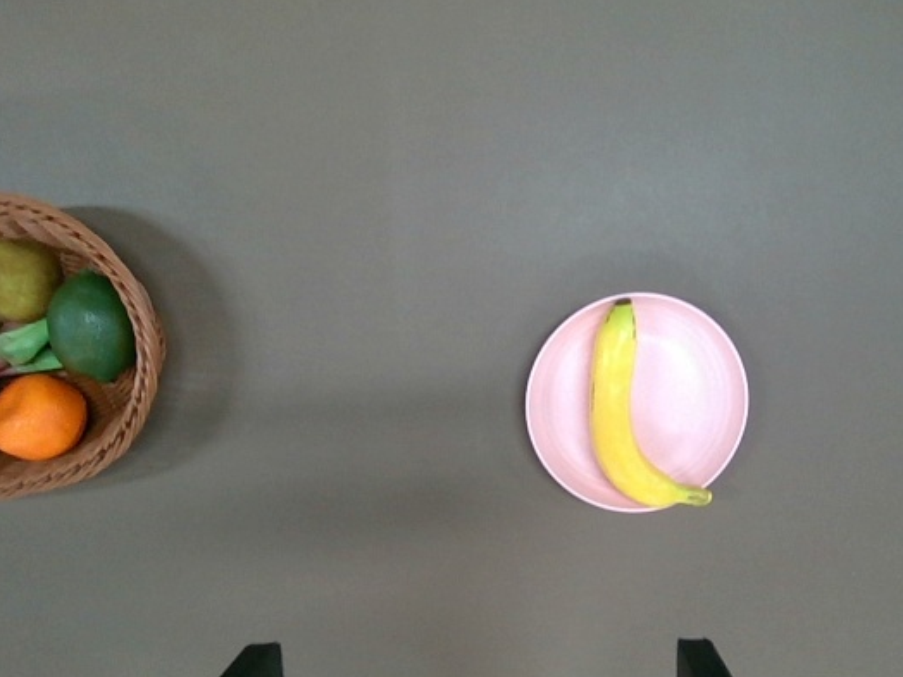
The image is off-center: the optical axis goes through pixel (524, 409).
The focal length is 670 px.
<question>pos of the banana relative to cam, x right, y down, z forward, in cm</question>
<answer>[8.5, 4.4, 58.9]</answer>
